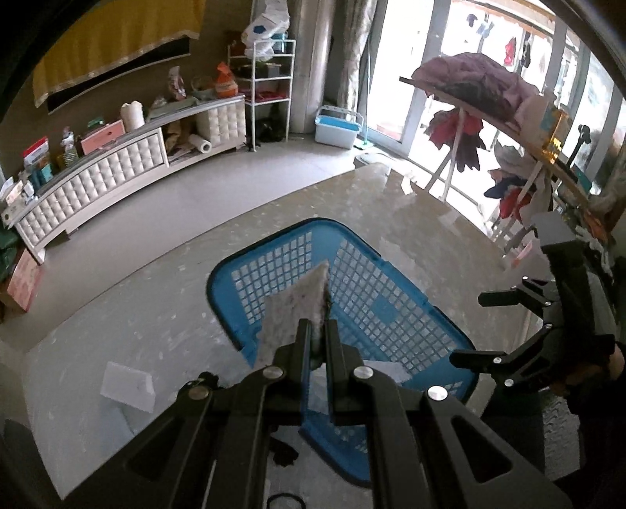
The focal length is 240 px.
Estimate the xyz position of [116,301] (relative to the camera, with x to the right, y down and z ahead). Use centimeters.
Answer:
(-36.6, 7.2, 32.4)

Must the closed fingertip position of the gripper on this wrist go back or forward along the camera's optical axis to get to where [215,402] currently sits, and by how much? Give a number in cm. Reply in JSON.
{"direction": "back", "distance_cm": 6.5}

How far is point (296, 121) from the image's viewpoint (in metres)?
1.688

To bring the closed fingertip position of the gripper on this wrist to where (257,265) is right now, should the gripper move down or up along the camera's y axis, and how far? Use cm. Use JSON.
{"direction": "up", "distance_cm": 3.1}

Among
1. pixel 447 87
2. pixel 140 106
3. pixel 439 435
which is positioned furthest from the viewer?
pixel 140 106

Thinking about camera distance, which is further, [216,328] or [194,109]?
[194,109]

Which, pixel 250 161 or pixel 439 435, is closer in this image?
pixel 439 435

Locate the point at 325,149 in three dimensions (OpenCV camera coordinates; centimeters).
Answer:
(7.6, -86.5, 170.2)

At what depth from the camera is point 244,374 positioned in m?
0.295

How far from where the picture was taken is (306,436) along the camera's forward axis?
151 mm

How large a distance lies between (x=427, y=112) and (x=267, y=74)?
1.197 m

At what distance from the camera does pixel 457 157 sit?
2.554ft

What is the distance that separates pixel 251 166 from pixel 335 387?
1.589 m

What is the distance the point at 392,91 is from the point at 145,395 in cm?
223.7

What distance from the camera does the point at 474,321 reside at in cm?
38.0

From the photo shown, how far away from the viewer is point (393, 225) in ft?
1.713

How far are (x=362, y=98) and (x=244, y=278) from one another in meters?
2.040

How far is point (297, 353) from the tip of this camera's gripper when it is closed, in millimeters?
43

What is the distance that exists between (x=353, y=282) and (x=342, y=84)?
1.926m

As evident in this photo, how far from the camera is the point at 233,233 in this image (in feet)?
1.490

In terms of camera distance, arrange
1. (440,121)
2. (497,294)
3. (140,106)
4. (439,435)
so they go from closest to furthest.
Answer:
(439,435)
(497,294)
(440,121)
(140,106)

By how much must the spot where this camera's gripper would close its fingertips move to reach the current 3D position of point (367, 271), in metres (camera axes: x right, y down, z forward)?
(0.062, -0.023, 0.154)

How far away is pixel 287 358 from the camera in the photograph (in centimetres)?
8.7

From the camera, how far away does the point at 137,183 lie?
43.94 inches

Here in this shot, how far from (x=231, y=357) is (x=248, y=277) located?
13.1cm

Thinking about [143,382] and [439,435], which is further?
[143,382]

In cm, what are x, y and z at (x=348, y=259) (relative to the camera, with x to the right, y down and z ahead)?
(4.1, -0.3, 29.9)
